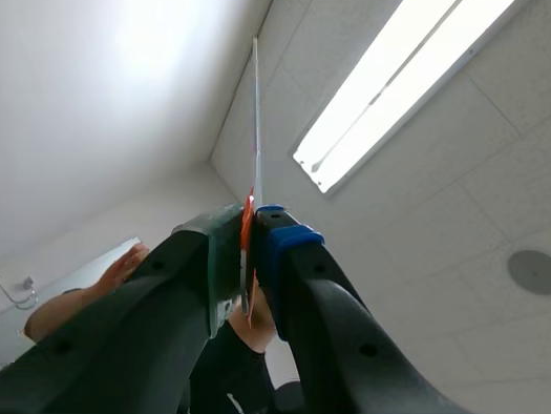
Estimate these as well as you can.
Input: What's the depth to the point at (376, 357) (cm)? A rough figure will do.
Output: 6 centimeters
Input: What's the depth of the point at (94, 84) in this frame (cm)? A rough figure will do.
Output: 142 centimeters
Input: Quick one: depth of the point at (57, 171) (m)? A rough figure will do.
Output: 1.70 meters
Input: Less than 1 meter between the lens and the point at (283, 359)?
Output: no
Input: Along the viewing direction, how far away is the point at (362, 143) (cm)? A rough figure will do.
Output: 174 centimeters
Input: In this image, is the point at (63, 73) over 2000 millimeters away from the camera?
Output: no
